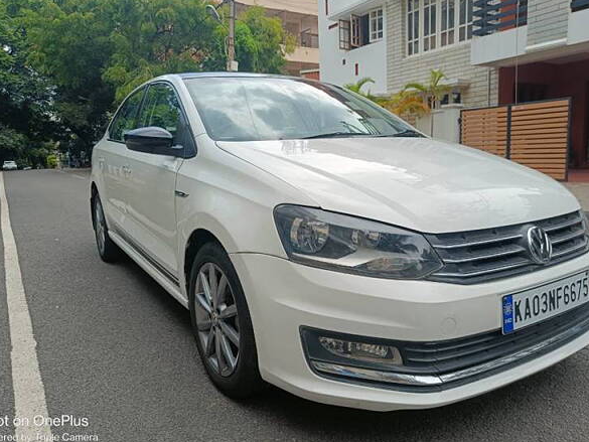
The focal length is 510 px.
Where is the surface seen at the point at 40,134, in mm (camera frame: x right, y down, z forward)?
(-17512, -5977, 34527)

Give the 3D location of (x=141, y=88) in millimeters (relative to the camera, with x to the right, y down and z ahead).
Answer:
(-1277, -1109, 4181)

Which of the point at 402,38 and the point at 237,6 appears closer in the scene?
the point at 402,38

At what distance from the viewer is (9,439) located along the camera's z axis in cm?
218

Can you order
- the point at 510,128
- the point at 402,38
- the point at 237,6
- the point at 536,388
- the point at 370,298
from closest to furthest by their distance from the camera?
the point at 370,298 < the point at 536,388 < the point at 510,128 < the point at 402,38 < the point at 237,6

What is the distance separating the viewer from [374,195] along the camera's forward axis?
205 cm

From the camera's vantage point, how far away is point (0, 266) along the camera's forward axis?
498 centimetres

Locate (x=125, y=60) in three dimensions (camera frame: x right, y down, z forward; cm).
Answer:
(-684, -647, 2024)

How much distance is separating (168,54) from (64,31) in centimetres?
475

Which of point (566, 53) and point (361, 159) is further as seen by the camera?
point (566, 53)

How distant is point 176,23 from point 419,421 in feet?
69.9

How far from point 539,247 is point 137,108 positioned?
327 centimetres

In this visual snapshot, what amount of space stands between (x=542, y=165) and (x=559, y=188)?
351 inches

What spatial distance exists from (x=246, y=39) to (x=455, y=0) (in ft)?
42.9

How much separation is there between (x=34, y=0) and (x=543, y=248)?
3065 cm

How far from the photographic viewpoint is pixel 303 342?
1.95 meters

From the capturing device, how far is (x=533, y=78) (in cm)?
1381

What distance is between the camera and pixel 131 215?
3.79m

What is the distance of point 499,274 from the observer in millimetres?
1973

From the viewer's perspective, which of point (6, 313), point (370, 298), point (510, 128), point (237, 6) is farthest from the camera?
point (237, 6)

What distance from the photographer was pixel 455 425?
2186mm

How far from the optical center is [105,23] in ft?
70.8

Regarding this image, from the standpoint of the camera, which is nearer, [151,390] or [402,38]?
[151,390]
